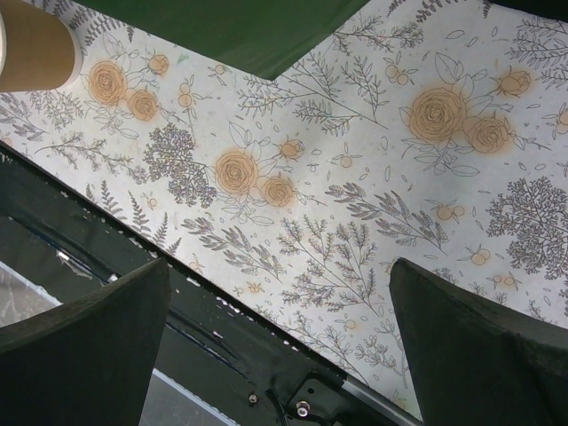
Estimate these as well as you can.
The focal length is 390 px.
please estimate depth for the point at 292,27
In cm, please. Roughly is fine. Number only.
23

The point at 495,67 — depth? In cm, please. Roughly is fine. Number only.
28

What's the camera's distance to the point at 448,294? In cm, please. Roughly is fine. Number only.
10

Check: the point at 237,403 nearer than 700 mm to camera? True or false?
True.

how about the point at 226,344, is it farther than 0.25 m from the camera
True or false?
True.

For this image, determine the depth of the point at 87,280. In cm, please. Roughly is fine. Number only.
41

